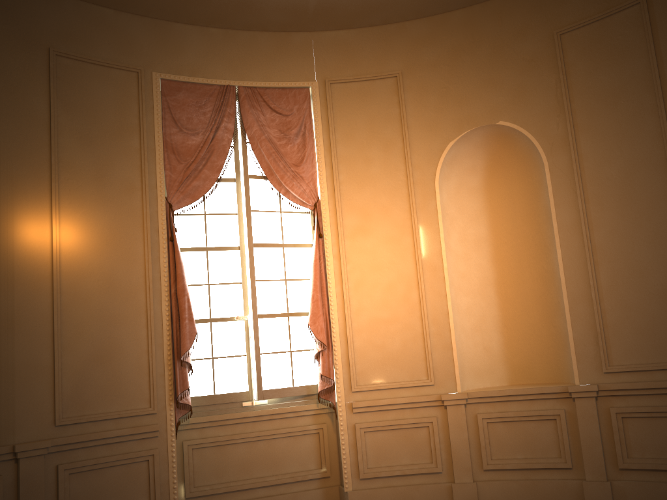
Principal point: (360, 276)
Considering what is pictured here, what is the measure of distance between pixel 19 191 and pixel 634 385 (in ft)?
15.3

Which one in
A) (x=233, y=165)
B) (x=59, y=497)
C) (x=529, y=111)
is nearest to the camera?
(x=59, y=497)

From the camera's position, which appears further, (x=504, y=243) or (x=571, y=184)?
(x=504, y=243)

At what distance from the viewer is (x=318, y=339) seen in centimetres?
483

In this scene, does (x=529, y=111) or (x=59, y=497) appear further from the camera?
(x=529, y=111)

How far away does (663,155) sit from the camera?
4.27 m

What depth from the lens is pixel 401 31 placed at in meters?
5.30

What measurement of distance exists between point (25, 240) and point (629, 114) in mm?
4551

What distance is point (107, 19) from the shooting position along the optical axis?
4.72 m

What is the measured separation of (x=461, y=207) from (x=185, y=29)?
2903 mm

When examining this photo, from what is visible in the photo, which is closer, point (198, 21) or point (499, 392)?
point (499, 392)

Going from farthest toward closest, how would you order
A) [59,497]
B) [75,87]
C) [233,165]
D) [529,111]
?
[233,165] > [529,111] > [75,87] > [59,497]

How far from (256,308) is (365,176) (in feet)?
4.94

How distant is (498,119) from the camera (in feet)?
16.3

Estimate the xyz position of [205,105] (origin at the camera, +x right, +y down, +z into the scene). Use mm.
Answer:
(-1340, -1481, 5003)

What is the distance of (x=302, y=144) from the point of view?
16.9 feet

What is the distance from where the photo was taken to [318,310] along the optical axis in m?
4.87

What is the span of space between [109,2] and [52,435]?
11.1 ft

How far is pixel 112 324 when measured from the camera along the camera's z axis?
435 cm

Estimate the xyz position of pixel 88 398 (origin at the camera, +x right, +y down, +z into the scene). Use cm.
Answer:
(-196, 88, 417)

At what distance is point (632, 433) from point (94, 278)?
164 inches

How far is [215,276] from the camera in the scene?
5.00 meters

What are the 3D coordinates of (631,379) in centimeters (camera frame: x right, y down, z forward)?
(203, 77, 432)
